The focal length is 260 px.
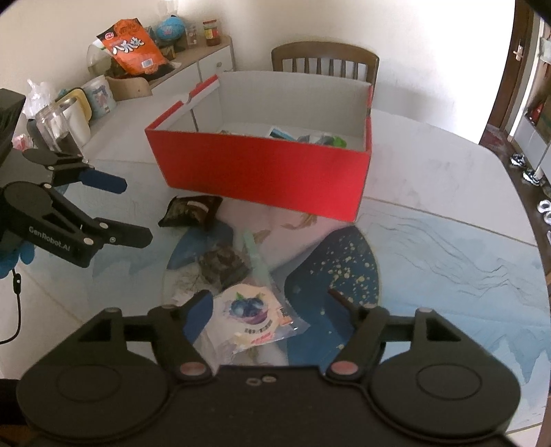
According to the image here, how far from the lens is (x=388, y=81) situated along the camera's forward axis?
0.915 metres

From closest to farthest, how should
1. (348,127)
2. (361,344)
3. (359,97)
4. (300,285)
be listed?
(361,344)
(300,285)
(359,97)
(348,127)

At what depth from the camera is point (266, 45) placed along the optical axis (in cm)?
96.3

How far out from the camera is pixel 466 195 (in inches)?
12.94

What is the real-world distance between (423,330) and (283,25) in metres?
1.244

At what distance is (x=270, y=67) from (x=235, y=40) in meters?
0.234

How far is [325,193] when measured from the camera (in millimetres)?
284

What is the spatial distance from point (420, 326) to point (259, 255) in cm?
22.4

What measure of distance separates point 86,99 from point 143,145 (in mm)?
369

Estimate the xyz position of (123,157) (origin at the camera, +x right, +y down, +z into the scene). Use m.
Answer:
(-0.306, -0.160, 0.452)

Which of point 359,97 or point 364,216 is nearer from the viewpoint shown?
point 364,216

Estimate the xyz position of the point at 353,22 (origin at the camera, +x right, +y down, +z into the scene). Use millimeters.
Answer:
(344, -886, 749)

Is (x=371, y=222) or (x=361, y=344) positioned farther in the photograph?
(x=371, y=222)

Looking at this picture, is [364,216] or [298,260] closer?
[298,260]

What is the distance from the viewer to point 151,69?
2.128 ft

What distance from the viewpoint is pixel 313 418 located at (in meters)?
0.041

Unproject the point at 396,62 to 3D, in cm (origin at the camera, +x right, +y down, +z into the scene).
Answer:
(54.5, -75.0, 82.4)

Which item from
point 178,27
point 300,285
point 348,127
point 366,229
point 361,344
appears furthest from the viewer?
point 178,27

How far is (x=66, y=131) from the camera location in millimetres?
396

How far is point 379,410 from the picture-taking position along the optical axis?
0.135ft

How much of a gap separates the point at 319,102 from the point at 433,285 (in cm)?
33.7

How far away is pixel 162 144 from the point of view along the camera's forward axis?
29.8cm

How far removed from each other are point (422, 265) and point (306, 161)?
18.5 cm
